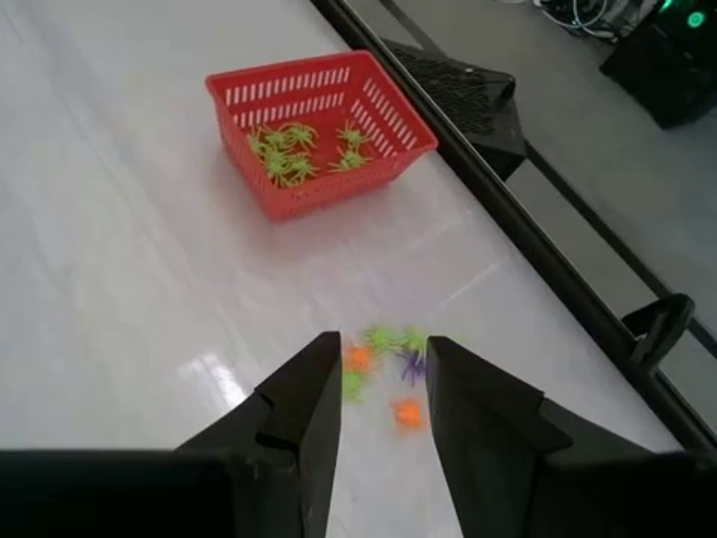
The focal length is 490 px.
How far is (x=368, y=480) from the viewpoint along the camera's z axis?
11.71 inches

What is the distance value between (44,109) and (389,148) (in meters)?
0.273

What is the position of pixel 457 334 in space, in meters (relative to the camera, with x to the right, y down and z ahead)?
(0.076, 0.050, 0.374)

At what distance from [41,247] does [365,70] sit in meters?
0.288

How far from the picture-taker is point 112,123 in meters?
0.371

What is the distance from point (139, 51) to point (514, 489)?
0.466 m

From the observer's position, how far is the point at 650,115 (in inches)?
91.65

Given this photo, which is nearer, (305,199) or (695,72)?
(305,199)

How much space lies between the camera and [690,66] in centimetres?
215.9

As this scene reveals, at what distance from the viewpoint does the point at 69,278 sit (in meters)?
0.301

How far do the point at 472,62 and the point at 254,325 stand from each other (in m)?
2.075

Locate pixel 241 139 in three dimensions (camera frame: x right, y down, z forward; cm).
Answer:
(-8.2, -9.0, 33.4)

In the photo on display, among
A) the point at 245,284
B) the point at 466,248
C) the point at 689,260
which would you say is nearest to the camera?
the point at 245,284

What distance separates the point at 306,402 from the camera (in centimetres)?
7.1

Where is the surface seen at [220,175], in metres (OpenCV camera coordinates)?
(-0.109, -0.074, 0.379)

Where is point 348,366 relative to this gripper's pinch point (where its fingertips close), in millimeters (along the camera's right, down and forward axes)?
(-15, 48, 223)

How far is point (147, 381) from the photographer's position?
0.286 m

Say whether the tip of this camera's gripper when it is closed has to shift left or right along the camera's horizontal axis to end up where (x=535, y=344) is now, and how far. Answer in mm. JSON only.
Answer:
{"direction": "right", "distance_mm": 135}

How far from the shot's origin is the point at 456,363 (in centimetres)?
8.8

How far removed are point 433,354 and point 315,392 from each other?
3.1 centimetres

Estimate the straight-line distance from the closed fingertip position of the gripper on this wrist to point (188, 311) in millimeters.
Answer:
239

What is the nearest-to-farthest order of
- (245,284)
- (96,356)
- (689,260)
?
(96,356)
(245,284)
(689,260)

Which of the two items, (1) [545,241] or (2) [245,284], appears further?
(1) [545,241]

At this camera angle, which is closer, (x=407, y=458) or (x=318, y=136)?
(x=407, y=458)

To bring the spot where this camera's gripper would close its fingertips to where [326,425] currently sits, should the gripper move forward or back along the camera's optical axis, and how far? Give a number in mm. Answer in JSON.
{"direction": "back", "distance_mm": 30}

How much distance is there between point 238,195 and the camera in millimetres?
375

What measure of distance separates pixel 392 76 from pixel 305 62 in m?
0.130
